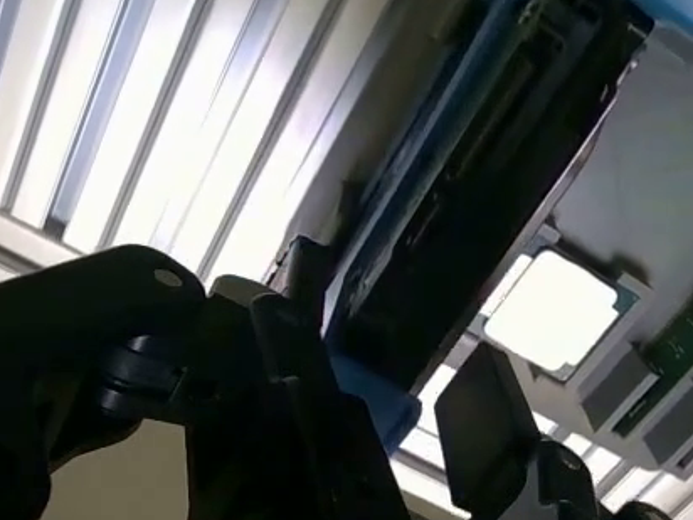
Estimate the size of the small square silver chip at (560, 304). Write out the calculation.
Real size ≈ 4.2 cm
Opposite edges: (526, 358), (583, 269)
Size in the image = √((583 - 526)² + (358 - 269)²) = 106 px
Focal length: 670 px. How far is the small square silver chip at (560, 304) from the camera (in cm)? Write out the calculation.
Distance = focal length × real size / size in the image = 670 × 4.2 / 106 = 26.5 cm
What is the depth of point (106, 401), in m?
0.10
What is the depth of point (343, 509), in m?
0.08
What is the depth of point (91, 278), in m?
0.10
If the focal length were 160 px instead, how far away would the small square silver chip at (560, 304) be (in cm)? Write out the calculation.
Distance = focal length × real size / size in the image = 160 × 4.2 / 106 = 6.3 cm
